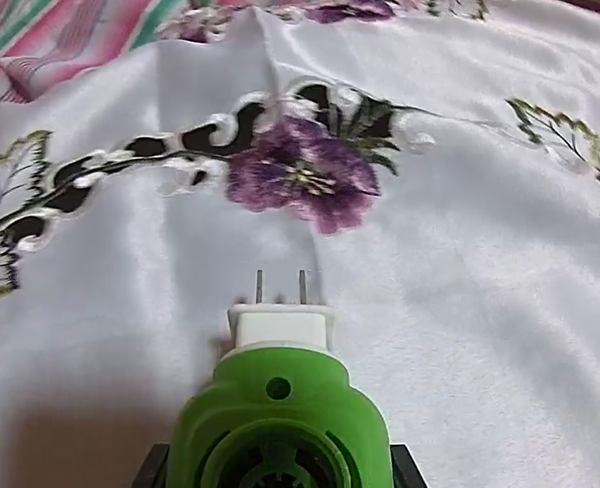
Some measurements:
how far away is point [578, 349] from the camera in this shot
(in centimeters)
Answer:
13.7 centimeters
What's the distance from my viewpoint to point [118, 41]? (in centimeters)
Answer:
39.6 centimeters
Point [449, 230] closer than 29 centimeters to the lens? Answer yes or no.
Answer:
Yes
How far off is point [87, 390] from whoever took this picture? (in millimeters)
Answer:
138 millimeters
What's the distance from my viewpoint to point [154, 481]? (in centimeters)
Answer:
8.8 centimeters
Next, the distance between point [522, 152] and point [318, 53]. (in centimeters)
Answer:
12.4 centimeters
